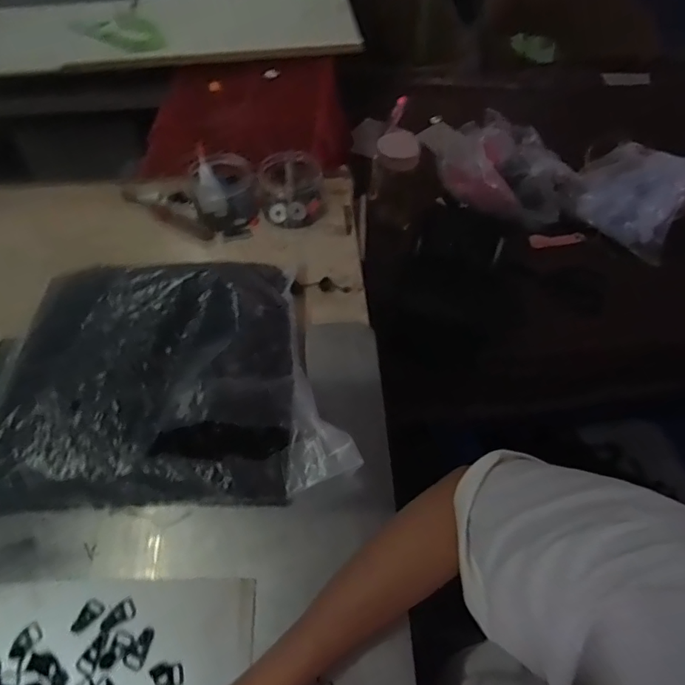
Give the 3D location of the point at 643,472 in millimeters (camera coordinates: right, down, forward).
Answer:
(703, 305, 1241)

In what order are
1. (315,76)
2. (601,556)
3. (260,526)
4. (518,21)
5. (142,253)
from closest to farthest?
(601,556), (260,526), (142,253), (315,76), (518,21)

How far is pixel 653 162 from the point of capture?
0.819m

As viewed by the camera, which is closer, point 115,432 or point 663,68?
point 115,432

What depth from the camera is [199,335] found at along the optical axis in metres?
0.522

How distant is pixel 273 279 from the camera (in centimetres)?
60.0

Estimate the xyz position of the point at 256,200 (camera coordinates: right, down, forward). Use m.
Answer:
(-0.113, -0.185, 0.690)

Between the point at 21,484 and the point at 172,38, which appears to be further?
the point at 172,38

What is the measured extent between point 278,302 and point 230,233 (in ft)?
0.591

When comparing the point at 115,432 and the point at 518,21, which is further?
the point at 518,21

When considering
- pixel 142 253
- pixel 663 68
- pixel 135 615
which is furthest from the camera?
pixel 663 68

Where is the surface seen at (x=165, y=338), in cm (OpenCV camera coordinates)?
(-17.6, -0.4, 51.8)

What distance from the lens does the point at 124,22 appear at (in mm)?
1027

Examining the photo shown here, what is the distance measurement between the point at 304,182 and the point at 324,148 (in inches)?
8.08

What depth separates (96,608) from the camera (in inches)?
16.19

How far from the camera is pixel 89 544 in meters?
0.441

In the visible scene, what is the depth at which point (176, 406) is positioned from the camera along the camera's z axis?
1.581 ft

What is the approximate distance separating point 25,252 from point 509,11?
1546 millimetres

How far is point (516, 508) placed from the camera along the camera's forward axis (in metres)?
0.346

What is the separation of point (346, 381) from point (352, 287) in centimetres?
14.1

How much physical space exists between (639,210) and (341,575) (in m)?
0.748

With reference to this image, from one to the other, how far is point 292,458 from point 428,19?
136.0 cm

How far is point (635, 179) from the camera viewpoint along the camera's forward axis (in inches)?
33.07
